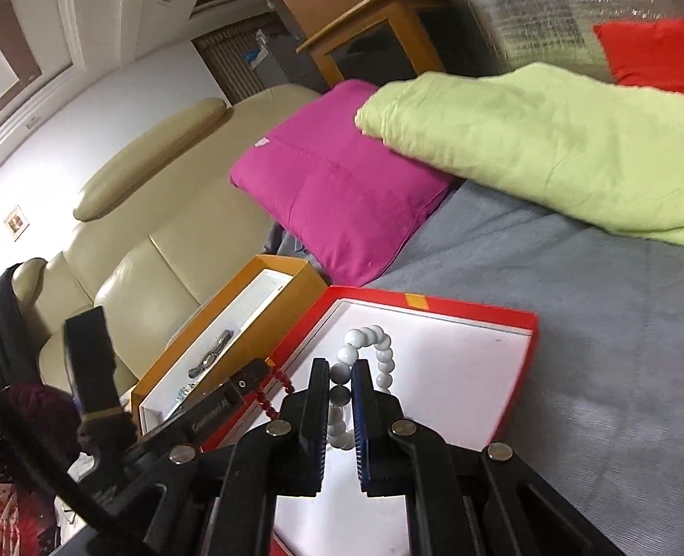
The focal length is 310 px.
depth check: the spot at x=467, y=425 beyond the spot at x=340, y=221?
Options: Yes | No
No
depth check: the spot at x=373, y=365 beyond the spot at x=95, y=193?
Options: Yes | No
No
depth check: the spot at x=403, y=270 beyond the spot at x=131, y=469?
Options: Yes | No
Yes
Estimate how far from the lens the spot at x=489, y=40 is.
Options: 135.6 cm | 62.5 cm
62.5 cm
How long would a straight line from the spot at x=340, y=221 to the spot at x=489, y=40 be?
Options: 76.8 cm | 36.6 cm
76.8 cm
